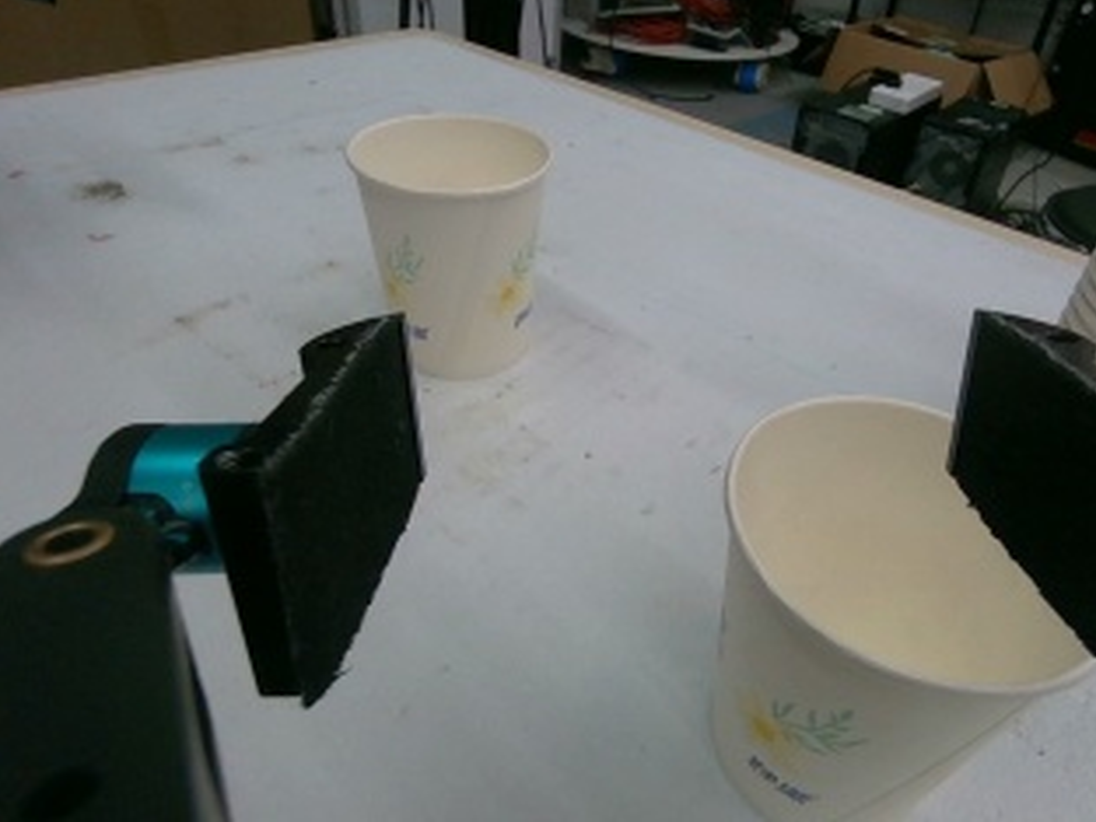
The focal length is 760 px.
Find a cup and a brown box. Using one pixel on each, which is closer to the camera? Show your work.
Cup: pixel (449, 169), depth ≈ 29.4 cm
Brown box: pixel (985, 68), depth ≈ 231.3 cm
Comparison: 29.4 < 231.3
Closer: cup
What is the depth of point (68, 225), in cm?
36.1
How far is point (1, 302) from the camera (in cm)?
30.8
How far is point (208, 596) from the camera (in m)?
0.21
